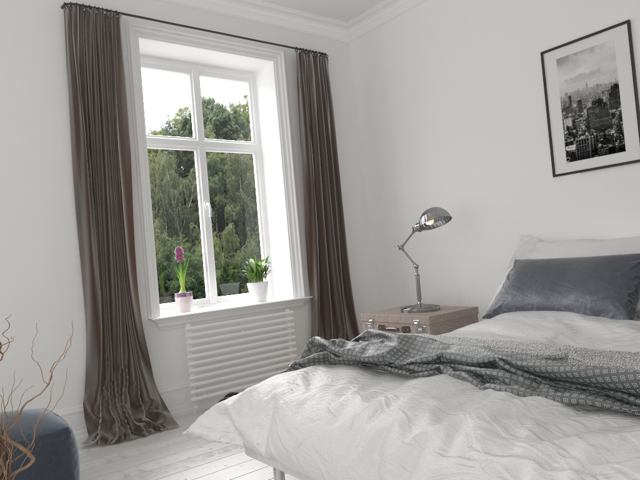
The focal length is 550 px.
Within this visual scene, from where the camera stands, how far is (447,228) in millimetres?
4243

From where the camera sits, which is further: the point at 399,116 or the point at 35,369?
the point at 399,116

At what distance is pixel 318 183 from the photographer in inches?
178

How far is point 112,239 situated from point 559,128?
2915mm

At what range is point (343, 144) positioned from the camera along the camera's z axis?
4.87 m

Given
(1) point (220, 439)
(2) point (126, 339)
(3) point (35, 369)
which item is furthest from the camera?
(2) point (126, 339)

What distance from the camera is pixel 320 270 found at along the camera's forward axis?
4497mm

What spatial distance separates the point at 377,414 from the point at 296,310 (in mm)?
2760

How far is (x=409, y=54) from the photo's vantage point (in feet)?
14.6

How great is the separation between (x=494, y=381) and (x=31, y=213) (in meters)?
2.81

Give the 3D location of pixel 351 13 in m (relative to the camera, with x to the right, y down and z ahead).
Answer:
(0.27, -1.93, 4.72)

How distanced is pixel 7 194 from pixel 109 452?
1601mm

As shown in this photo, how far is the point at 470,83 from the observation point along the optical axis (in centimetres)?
402

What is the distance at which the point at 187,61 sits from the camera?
4.36m

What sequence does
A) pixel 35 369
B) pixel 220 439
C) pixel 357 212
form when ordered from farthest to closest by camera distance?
pixel 357 212 > pixel 35 369 > pixel 220 439

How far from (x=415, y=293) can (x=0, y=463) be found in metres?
3.85

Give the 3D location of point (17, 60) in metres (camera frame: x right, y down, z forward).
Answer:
(-1.81, -1.08, 3.33)

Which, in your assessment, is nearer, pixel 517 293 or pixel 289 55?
pixel 517 293

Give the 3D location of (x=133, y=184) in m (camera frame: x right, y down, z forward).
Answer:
(-1.24, -0.37, 3.70)

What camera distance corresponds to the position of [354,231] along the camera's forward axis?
16.0 ft

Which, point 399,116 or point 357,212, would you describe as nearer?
point 399,116

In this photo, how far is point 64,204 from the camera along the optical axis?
3.42 m

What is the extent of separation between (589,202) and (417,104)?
1600mm
